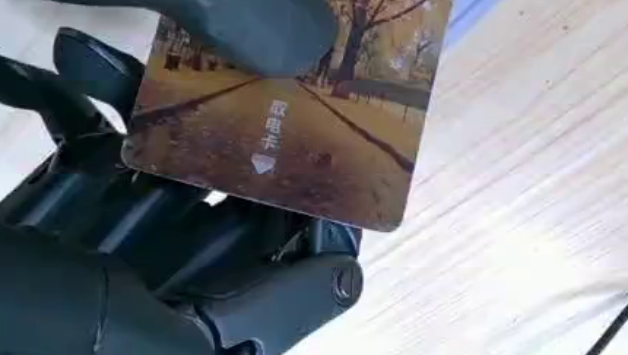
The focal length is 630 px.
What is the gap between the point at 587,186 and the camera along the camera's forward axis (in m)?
0.23

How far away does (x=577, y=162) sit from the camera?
0.713 ft

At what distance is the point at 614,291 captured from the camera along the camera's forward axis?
0.917ft

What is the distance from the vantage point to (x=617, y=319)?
0.29 metres

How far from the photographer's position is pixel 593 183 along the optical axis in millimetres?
226

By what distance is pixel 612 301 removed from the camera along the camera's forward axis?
0.934 feet

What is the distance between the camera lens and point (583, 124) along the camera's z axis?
0.20 m

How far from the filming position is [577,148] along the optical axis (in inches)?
8.35
